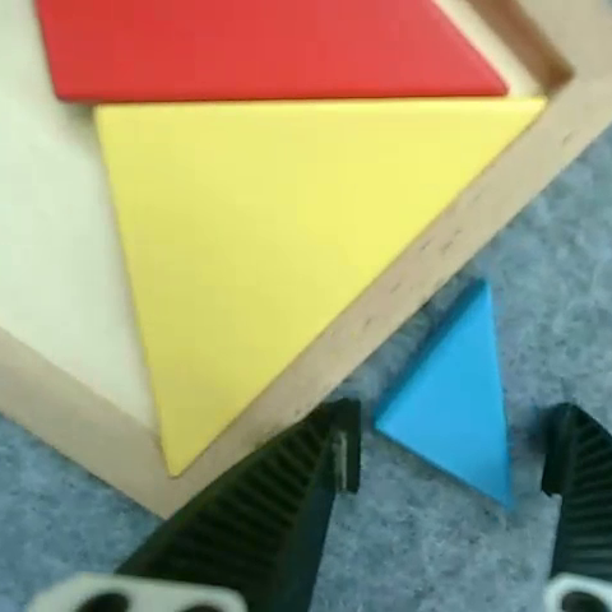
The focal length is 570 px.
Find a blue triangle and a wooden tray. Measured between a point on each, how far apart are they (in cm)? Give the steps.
Blue triangle: at (455, 389), depth ≈ 10.4 cm
Wooden tray: at (582, 101), depth ≈ 8.5 cm
Difference in the image plane ≈ 4.8 cm
Depth difference = 10.4 - 8.5 = 1.9 cm
Total distance = √(difference in the image plane² + depth difference²) = √(4.8² + 1.9²) = 5.2 cm
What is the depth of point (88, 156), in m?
0.09
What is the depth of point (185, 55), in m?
0.08
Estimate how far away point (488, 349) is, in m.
0.10
